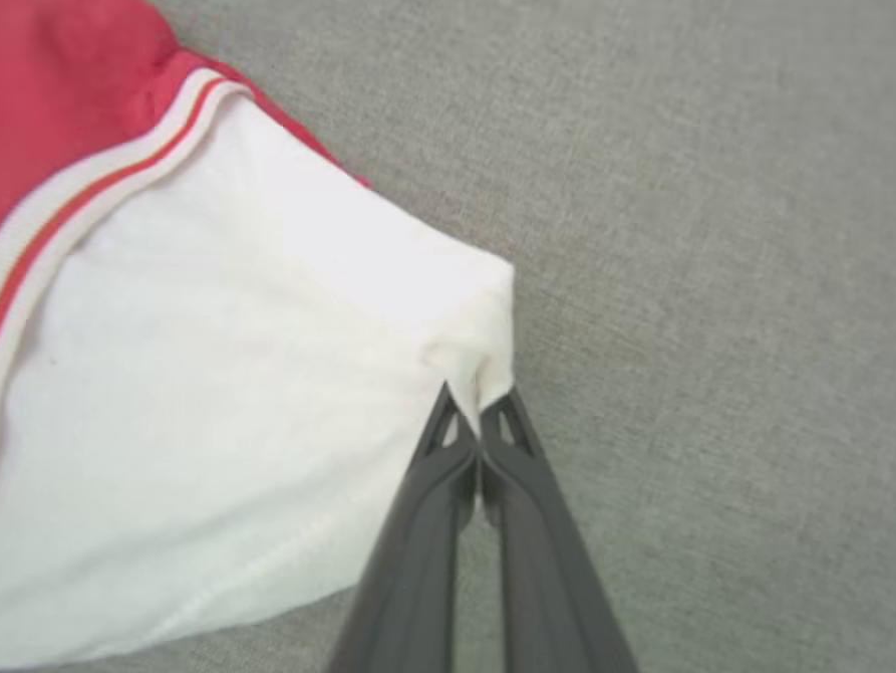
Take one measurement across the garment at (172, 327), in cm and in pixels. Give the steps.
Actual size: about 17.3 cm
Edges: (172, 36), (172, 637)
Size in pixels = 637 - 36 = 601 px
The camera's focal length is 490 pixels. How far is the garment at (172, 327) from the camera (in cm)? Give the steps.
Depth = focal length * actual size / size in pixels = 490 * 17.3 / 601 = 14.1 cm
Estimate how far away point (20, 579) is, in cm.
12.2
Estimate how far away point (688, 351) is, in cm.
14.8
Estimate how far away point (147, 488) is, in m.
0.126
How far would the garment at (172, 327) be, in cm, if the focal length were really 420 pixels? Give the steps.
Depth = focal length * actual size / size in pixels = 420 * 17.3 / 601 = 12.1 cm
